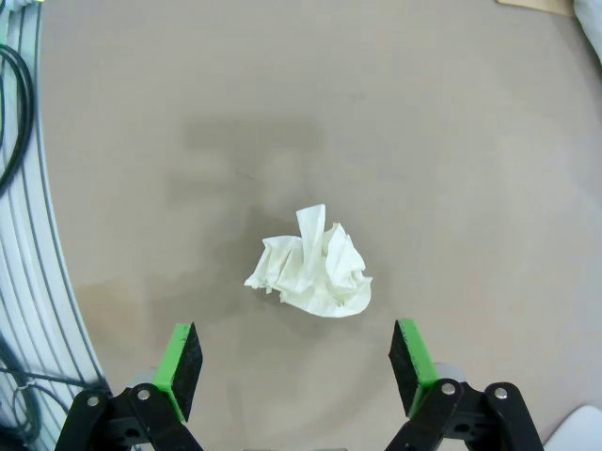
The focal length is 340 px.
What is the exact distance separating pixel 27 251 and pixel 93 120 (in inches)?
9.73

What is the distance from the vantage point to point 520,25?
20.6 cm

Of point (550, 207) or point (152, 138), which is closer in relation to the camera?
point (152, 138)

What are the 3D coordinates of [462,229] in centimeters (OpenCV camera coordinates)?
(11.3, -0.4, 22.3)

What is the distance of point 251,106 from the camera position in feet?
0.629

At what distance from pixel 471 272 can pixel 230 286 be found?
17.0 cm

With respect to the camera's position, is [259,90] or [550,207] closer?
[259,90]

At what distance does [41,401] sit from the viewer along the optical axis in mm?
335

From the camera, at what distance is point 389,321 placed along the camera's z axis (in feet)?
0.737

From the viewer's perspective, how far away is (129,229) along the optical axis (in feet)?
0.630

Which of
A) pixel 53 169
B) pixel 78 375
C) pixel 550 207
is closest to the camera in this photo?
pixel 53 169

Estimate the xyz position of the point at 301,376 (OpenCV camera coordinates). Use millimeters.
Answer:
(0, 97, 222)

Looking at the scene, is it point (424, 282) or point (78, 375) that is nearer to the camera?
point (424, 282)

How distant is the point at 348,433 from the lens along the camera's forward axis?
236 mm

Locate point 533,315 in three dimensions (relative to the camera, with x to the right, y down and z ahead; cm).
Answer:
(20.5, 7.0, 24.7)

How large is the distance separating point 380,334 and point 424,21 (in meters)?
0.224

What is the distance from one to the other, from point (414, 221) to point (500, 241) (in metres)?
0.080

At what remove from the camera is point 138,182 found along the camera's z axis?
189mm

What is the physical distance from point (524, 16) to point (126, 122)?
32.5 centimetres

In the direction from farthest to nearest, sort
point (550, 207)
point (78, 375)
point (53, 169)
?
point (78, 375) > point (550, 207) > point (53, 169)

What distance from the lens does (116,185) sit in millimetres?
187

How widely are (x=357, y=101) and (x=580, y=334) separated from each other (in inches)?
13.04

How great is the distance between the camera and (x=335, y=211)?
0.683ft
